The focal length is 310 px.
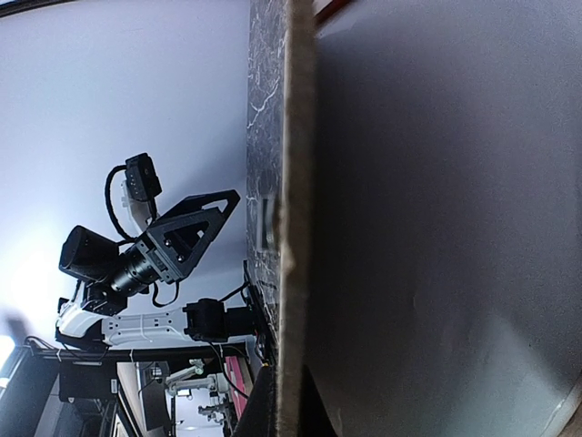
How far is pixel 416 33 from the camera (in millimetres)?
137

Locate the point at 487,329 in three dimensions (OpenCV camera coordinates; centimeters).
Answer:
(8.7, 4.7, 10.7)

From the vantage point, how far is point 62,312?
18.71 inches

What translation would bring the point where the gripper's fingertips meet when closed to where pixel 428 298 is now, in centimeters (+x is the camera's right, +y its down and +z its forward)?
(7.6, -1.1, 5.4)

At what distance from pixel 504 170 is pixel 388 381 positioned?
152 millimetres

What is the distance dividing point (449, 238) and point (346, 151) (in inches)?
4.84

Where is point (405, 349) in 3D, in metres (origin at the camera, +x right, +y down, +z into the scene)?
(0.073, 0.078, 0.166)

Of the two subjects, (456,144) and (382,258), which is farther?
(382,258)

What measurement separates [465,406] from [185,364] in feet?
4.702

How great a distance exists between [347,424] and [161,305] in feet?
2.171

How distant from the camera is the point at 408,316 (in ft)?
0.541

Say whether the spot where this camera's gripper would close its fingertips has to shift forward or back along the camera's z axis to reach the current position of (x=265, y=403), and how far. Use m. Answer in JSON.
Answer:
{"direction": "back", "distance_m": 0.024}

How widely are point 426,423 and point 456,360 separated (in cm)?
5.2

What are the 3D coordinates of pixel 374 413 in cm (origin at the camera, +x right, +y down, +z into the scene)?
(6.8, 14.6, 19.6)

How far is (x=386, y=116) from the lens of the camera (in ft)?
0.583

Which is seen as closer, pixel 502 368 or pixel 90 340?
pixel 502 368

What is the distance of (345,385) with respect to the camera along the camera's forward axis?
24.7 cm

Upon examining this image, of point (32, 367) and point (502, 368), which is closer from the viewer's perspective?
point (502, 368)

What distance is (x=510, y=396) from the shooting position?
0.295ft

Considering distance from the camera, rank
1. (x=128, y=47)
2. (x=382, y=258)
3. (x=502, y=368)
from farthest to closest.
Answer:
1. (x=128, y=47)
2. (x=382, y=258)
3. (x=502, y=368)

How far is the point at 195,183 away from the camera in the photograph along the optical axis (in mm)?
737

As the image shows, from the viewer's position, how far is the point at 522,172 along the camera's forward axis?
9.1cm

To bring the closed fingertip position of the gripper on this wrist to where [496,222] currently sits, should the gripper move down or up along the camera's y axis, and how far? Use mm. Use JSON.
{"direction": "up", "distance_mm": 51}

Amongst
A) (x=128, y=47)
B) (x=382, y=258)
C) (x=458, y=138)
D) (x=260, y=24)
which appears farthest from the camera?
(x=128, y=47)

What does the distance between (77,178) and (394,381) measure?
0.787m

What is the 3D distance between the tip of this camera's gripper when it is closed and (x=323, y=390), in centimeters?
24.6

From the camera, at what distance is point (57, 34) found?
0.543 metres
